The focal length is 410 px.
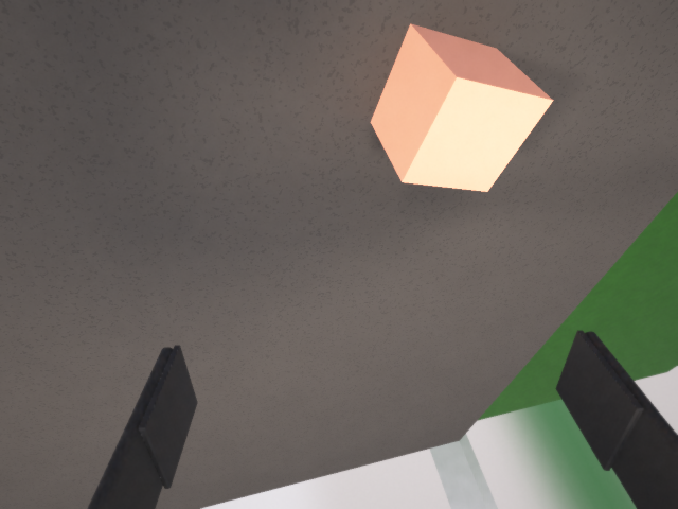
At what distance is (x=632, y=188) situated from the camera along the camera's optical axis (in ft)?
0.789

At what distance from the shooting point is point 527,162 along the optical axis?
0.664 ft

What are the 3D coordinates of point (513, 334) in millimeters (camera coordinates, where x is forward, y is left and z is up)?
(367, -155, -71)

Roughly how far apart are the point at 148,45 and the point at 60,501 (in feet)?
1.561

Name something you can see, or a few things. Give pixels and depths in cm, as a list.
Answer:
- block [455, 111]: 12.3 cm

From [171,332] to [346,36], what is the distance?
0.606ft

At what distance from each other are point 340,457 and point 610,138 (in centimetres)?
49.2

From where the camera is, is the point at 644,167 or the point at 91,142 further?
the point at 644,167

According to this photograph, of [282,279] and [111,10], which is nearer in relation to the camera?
[111,10]

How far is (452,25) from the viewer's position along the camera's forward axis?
0.464 feet

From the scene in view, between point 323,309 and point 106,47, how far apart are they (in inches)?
6.98

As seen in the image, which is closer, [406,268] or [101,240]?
[101,240]

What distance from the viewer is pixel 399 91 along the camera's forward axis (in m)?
0.142

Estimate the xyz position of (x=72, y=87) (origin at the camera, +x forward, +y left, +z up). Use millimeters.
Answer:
(127, 82, 52)

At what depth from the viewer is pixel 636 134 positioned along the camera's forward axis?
0.675ft

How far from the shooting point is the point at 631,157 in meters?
0.219

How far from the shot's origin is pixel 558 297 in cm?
33.0

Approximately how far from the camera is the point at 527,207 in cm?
23.0
